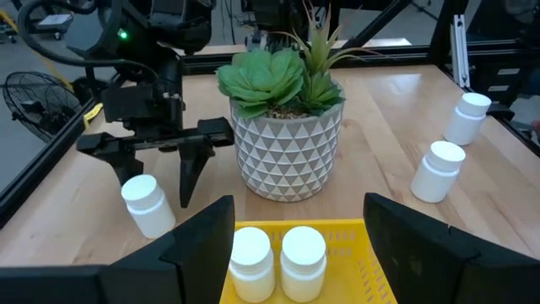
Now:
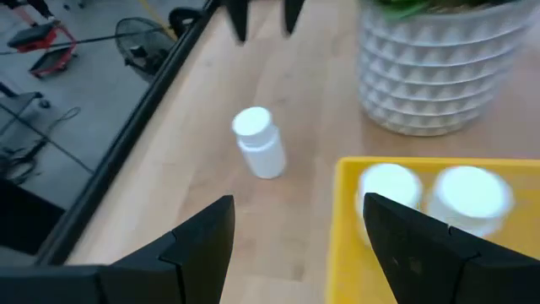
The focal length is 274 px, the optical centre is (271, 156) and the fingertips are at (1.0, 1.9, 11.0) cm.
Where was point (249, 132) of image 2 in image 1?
[136, 197]
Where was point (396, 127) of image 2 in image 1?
[265, 194]
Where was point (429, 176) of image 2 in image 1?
[283, 235]
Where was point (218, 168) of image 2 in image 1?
[107, 233]
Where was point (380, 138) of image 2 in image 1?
[256, 203]
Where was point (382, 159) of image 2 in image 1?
[249, 223]
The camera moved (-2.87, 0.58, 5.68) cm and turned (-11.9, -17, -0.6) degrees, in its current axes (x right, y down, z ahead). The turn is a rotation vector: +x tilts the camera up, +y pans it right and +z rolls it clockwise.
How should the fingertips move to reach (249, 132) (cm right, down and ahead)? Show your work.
Match in image 1: (136, 197)
Lens distortion: small
With the camera's turn undone = (136, 197) rotated by (11.9, 17, 0.6) degrees = (227, 137)
Shift in x = 227 − 249 = -22 px
Pixels from centre = 227 − 271 = -44 px
Depth = (focal length × move right − pixels from centre × move ahead) / shift = (274 × (-2.87) − (-44) × 5.68) / (-22) = (-786.38 − (-249.92)) / (-22) = -536.46 / (-22) = 24.4 cm
Right of the camera = (x − centre x) × depth / focal length = (249 − 271) × 24.4 / 274 = -2.0 cm
Down from the camera = (y − centre y) × depth / focal length = (132 − 156) × 24.4 / 274 = -2.1 cm
From the fingertips = (right, down, depth) − fingertips = (-2.0, -2.1, 24.4) − (1.0, 1.9, 11.0) = (-3.0, -4.0, 13.4) cm
Is that point where the fingertips would close? no
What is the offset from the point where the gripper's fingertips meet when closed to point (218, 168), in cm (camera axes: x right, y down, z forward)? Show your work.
Match in image 1: (107, 233)
Lens distortion: small, but there's too little parallax to triangulate reliably
Depth ≈ 31.5 cm
Right of the camera = (x − centre x) × depth / focal length = (218 − 271) × 31.5 / 274 = -6.1 cm
Down from the camera = (y − centre y) × depth / focal length = (168 − 156) × 31.5 / 274 = 1.4 cm
From the fingertips = (right, down, depth) − fingertips = (-6.1, 1.4, 31.5) − (1.0, 1.9, 11.0) = (-7.1, -0.5, 20.5) cm
Is that point where the fingertips would close? no
